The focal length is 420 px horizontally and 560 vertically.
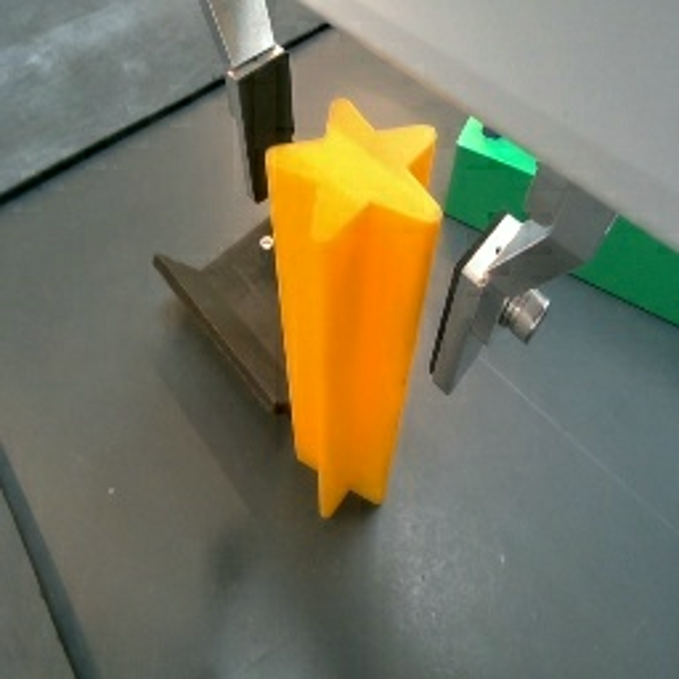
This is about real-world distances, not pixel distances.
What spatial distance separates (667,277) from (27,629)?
15.47 inches

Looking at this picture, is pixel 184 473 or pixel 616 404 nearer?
pixel 184 473

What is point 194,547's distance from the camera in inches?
8.53

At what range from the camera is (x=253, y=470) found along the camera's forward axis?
0.777 ft

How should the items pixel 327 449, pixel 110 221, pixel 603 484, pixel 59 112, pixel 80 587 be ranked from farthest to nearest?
pixel 59 112 > pixel 110 221 > pixel 603 484 > pixel 80 587 > pixel 327 449

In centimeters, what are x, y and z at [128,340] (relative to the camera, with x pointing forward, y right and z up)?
(28.0, -13.8, -0.1)

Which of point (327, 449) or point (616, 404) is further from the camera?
point (616, 404)

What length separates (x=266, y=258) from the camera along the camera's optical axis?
304 mm

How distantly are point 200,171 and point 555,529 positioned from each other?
0.337 m

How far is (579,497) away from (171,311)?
0.272 meters

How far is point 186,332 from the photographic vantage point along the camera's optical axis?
0.927ft

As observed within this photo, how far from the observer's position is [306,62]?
46.1cm

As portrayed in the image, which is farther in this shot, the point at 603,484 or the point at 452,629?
the point at 603,484

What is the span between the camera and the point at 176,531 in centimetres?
22.1

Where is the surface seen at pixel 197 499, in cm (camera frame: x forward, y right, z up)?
(22.9, -7.4, -6.7)

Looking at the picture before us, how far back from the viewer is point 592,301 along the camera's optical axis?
298mm

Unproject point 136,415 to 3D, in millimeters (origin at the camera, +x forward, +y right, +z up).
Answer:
(253, -120, -35)

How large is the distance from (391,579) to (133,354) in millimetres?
194

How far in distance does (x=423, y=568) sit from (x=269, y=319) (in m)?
0.150

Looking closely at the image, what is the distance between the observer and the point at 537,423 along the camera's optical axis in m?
0.252

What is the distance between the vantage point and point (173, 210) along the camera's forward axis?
1.120ft

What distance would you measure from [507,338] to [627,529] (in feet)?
0.348

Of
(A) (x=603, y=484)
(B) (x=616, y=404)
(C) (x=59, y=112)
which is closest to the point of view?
(A) (x=603, y=484)
